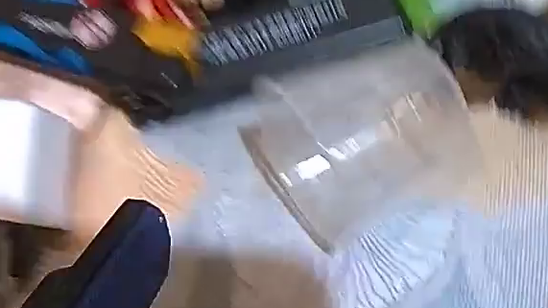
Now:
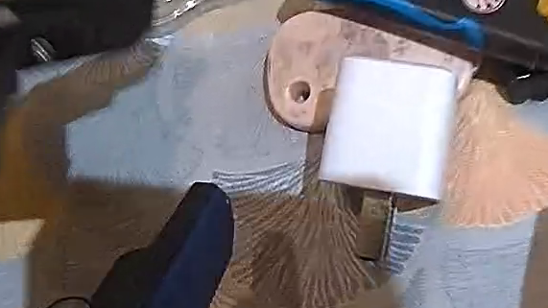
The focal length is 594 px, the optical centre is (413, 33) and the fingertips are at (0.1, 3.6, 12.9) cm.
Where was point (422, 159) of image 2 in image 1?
[20, 190]
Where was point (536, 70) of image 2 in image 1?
[141, 97]
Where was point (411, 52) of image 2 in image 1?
[48, 88]
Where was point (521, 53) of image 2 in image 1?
[123, 81]
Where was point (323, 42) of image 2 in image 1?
out of view
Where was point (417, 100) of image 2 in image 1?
[13, 134]
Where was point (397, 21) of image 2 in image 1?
[29, 60]
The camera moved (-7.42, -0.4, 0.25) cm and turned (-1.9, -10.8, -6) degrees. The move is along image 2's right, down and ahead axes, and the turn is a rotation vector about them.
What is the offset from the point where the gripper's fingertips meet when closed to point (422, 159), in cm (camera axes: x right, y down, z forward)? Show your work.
Same point in image 1: (20, 190)
Lens distortion: too large to triangulate
Depth ~ 12.1 cm
Right of the camera = (x - centre x) * depth / focal length = (422 - 413) * 12.1 / 594 = 0.2 cm
Down from the camera = (y - centre y) * depth / focal length = (159 - 33) * 12.1 / 594 = 2.6 cm
Offset = (right, down, depth) - fingertips = (0.2, 2.6, 12.1) - (0.1, 3.6, 12.9) = (0.1, -1.0, -0.8) cm
Is that point where the fingertips would close? maybe
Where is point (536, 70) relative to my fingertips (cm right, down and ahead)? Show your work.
Same point in image 1: (141, 97)
Lens distortion: large, but it has little effect on this depth
Corrected for the turn = (141, 97) rotated by (1.9, 10.8, 6) degrees = (264, 52)
Shift in x = 264 - 536 = -272 px
Pixels from centre = 264 - 413 = -149 px
Depth = (focal length * move right - pixels from centre * move ahead) / shift = (594 * (-7.42) - (-149) * 0.25) / (-272) = (-4407.48 - (-37.25)) / (-272) = -4370.23 / (-272) = 16.1 cm
Right of the camera = (x - centre x) * depth / focal length = (536 - 413) * 16.1 / 594 = 3.3 cm
Down from the camera = (y - centre y) * depth / focal length = (70 - 33) * 16.1 / 594 = 1.0 cm
Offset = (right, down, depth) - fingertips = (3.3, 1.0, 16.1) - (0.1, 3.6, 12.9) = (3.2, -2.6, 3.2) cm
Is that point where the fingertips would close? no
